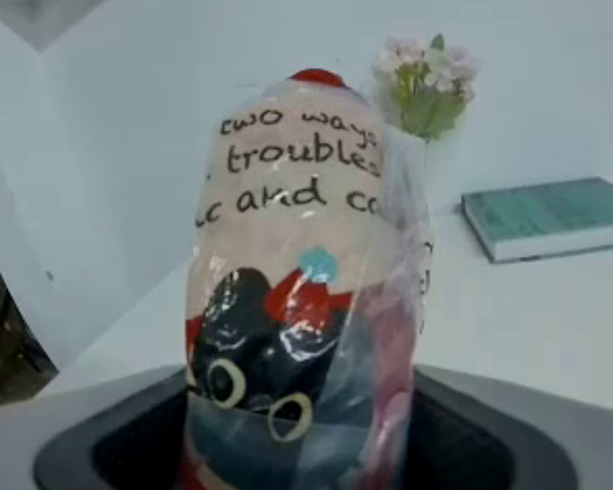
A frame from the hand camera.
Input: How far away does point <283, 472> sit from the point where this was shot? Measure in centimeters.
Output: Close to 7.2 cm.
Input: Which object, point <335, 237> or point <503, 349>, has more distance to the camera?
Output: That would be point <503, 349>.
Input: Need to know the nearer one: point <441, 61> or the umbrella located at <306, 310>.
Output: The umbrella located at <306, 310> is the nearer one.
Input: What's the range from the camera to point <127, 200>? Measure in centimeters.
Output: The camera is 72.1 cm from point <127, 200>.
